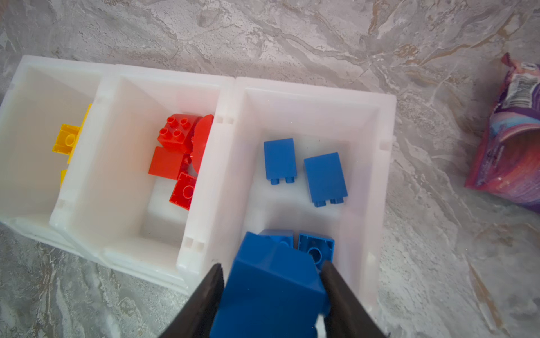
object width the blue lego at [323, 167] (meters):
0.032
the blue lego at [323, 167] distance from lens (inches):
6.8
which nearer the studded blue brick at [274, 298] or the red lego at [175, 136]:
studded blue brick
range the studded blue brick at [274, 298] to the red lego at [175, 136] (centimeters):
17.8
